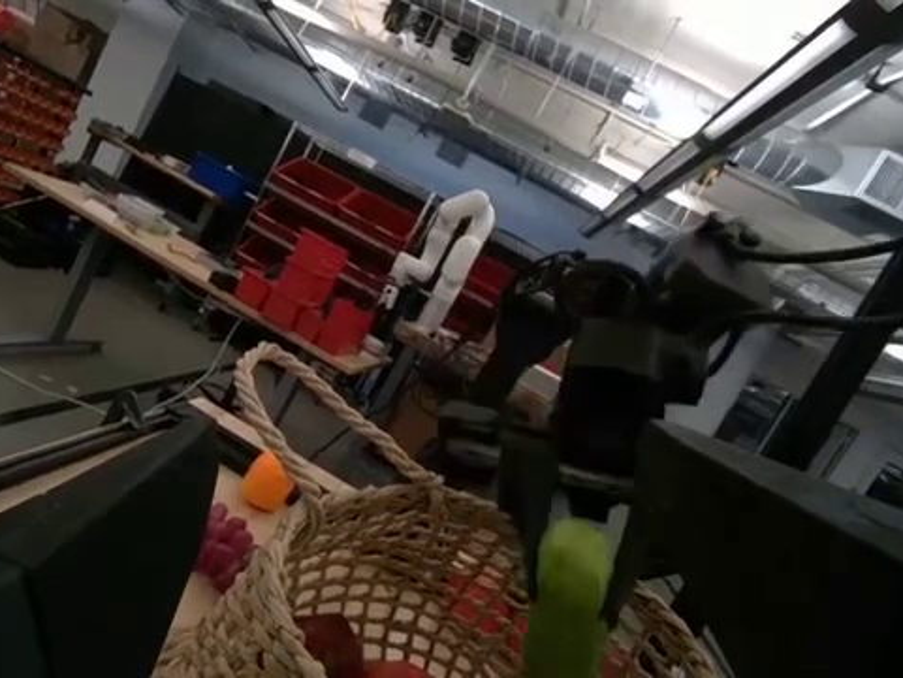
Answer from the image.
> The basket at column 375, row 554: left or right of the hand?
left
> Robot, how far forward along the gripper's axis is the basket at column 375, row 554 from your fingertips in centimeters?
around 27 centimeters
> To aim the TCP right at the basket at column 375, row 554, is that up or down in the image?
down
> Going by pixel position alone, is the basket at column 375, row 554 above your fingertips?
no
